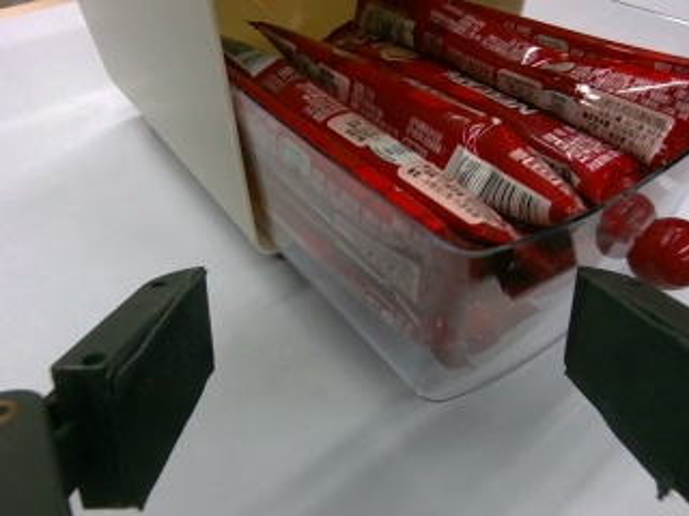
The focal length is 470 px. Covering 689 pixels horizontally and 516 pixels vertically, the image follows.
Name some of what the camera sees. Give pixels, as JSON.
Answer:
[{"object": "clear drawer", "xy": [498, 323]}]

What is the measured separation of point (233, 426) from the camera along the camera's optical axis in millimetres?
144

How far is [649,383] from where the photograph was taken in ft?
0.241

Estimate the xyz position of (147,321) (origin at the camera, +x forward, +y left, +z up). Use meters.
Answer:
(0.076, 0.032, -0.010)

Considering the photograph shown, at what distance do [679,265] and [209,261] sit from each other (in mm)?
158

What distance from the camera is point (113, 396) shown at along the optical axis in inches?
2.49

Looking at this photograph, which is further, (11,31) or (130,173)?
(11,31)

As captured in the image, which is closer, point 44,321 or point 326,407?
point 326,407

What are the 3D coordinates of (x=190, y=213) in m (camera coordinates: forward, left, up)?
(0.208, 0.068, 0.020)

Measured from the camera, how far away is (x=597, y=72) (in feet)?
0.465

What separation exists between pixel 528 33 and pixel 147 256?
168mm

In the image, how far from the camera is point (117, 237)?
199 mm

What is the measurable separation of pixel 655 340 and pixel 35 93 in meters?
0.334

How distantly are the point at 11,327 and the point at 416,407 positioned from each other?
14.7 cm

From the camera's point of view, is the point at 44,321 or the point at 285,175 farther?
the point at 44,321

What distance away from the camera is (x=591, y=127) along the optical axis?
13.6 cm

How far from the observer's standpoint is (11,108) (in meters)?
0.271

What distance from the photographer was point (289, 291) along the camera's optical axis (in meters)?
0.179
